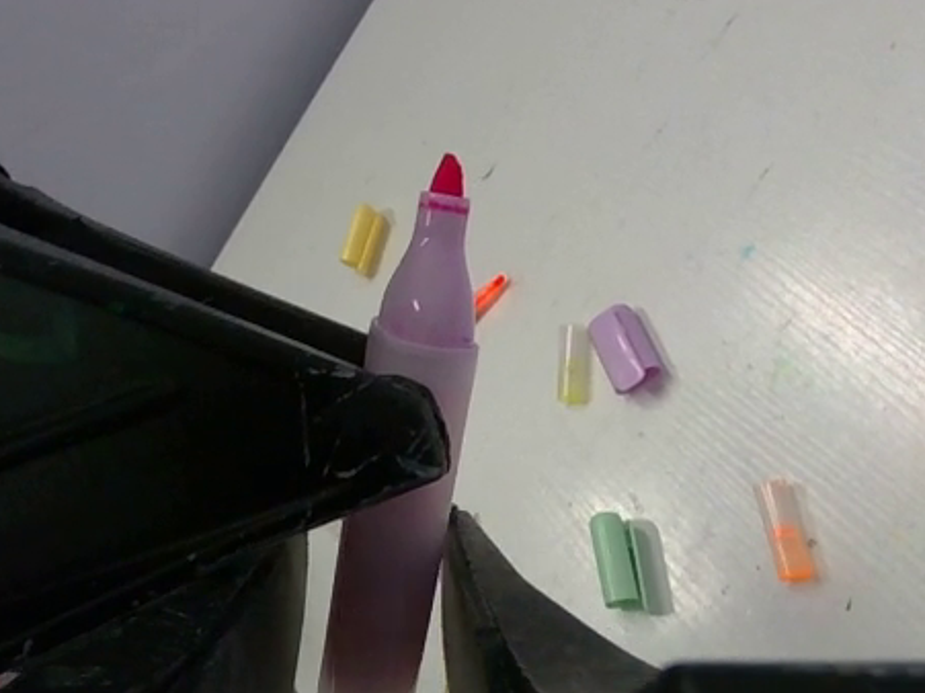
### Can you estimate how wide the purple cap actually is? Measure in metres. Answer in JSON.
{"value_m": 0.024}

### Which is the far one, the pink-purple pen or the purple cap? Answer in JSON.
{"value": "purple cap"}

